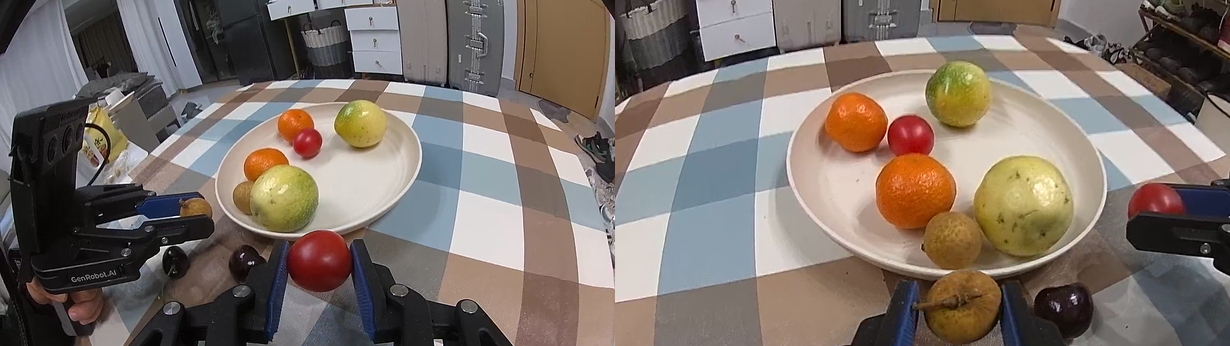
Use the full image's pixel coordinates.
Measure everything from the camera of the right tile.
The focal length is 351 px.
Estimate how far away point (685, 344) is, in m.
0.141
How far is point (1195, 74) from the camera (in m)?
1.411
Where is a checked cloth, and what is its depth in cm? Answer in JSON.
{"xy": [683, 207], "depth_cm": 20.9}
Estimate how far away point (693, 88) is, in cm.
33.3
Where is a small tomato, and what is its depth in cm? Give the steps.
Pixel: (910, 134)
Opposite edges: (887, 135), (934, 134)
Apparent size = sqrt((934 - 887)^2 + (135 - 134)^2) = 47 px
Actual size: about 3.5 cm
Distance = focal length * actual size / apparent size = 351 * 3.5 / 47 = 26.1 cm
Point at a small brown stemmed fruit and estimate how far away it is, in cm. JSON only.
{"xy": [964, 306], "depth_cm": 10.4}
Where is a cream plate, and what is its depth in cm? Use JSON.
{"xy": [822, 190], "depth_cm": 23.0}
